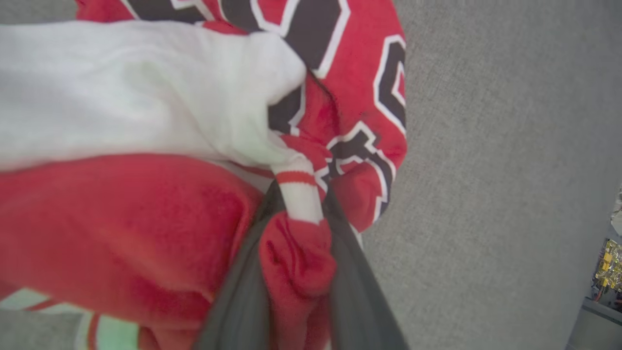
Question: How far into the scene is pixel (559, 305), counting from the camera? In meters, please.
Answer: Depth: 0.146 m.

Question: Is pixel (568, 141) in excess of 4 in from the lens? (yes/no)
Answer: Yes

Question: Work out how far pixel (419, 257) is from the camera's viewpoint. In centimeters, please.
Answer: About 11.9 cm.

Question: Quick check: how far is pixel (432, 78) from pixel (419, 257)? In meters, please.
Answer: About 0.092 m apart.

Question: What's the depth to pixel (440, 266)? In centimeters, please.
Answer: The camera is 12.1 cm from pixel (440, 266).

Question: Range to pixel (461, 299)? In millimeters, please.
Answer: About 124 mm from the camera.

